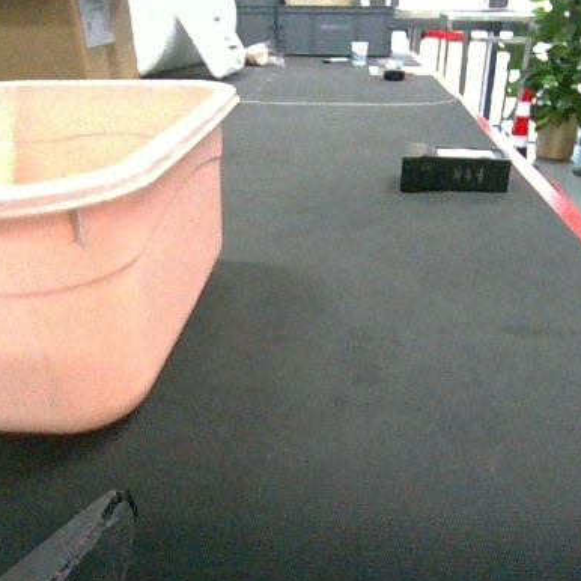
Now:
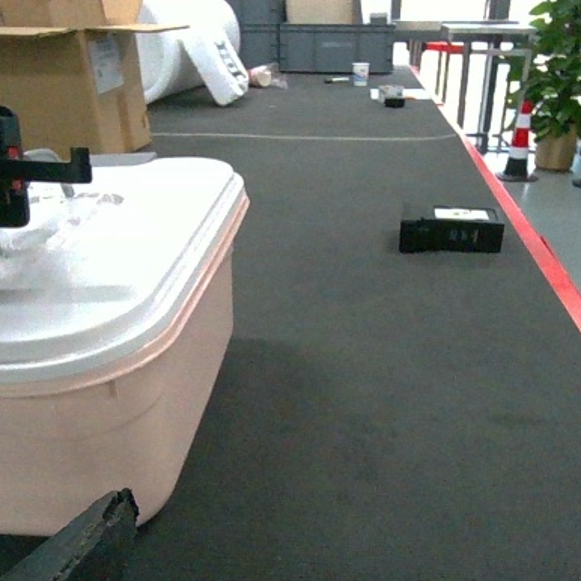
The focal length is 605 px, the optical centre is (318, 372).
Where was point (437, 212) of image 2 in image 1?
[440, 152]
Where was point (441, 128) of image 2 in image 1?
[442, 96]
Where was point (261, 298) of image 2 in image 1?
[254, 230]
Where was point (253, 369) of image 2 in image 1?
[245, 288]
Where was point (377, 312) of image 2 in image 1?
[377, 241]
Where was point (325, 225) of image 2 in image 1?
[323, 171]
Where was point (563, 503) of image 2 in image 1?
out of view
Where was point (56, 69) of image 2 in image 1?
[43, 19]
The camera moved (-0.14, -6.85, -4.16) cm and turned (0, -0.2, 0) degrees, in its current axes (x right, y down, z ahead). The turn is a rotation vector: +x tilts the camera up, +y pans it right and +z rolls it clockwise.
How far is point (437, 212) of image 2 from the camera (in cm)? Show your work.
Match in image 1: (440, 152)
Lens distortion: small
Without the rotation = (440, 152) rotated by (0, 0.2, 0) degrees = (442, 152)
Parallax in y = 152 - 212 = -60 px
Pixels from centre = 152 - 372 = -220 px
Depth = (focal length × move down - pixels from centre × move ahead) / parallax = (605 × (-6.85) - (-220) × (-4.16)) / (-60) = (-4144.25 - 915.2) / (-60) = -5059.45 / (-60) = 84.3 cm
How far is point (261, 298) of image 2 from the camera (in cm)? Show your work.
Match in image 1: (254, 230)
Lens distortion: small
Without the rotation = (254, 230) rotated by (0, 0.2, 0) degrees = (256, 230)
Parallax in y = 230 - 298 = -68 px
Pixels from centre = 230 - 372 = -142 px
Depth = (focal length × move down - pixels from centre × move ahead) / parallax = (605 × (-6.85) - (-142) × (-4.16)) / (-68) = (-4144.25 - 590.72) / (-68) = -4734.97 / (-68) = 69.6 cm
